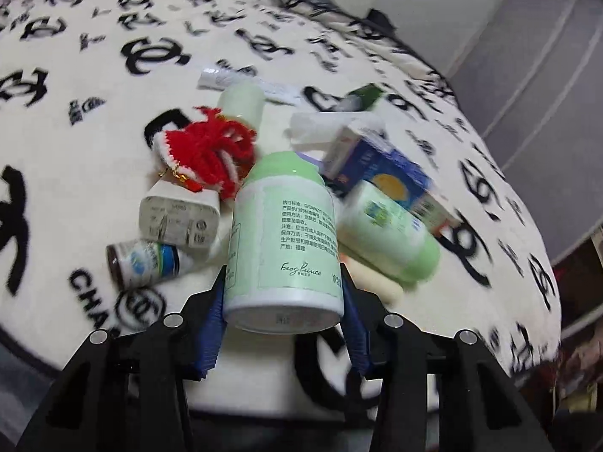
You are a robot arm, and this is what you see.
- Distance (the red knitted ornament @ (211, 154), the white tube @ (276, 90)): 6.7 in
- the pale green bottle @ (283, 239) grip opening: 1.7 in
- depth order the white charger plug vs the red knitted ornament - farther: The red knitted ornament
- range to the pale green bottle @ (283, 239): 3.7 in
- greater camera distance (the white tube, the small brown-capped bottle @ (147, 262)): The white tube
